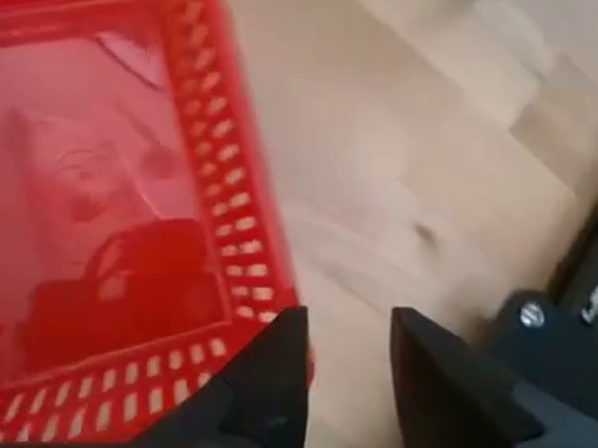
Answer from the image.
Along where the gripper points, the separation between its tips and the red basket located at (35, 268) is 2.8 inches.
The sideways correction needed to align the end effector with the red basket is 4.1 inches left.
